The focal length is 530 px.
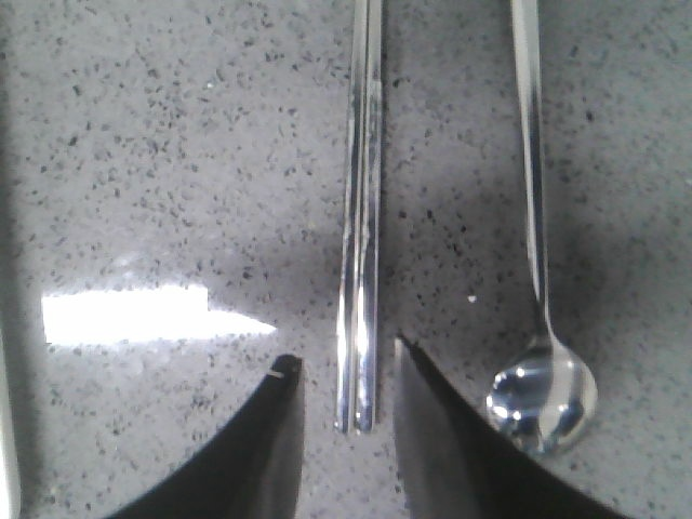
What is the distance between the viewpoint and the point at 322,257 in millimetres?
176

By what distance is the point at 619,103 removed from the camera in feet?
0.561

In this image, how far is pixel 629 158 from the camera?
6.81 inches

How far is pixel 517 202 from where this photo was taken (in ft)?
0.572

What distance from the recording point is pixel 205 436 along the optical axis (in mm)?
183

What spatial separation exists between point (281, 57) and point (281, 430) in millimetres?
123

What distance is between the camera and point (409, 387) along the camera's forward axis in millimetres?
99

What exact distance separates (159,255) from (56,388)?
0.057m

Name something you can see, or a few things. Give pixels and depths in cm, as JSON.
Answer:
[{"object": "spoon", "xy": [541, 390], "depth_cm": 18.1}]

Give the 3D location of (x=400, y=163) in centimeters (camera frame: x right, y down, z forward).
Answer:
(1.9, -2.7, 17.3)

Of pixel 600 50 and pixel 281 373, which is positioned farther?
pixel 600 50

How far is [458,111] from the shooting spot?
17.1 cm

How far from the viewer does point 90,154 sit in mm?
172

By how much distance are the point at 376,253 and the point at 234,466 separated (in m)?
0.110

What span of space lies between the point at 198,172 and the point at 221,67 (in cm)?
3.4

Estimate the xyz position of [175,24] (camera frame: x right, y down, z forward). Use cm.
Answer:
(-5.2, -7.0, 16.8)

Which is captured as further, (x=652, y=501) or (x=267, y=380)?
(x=652, y=501)
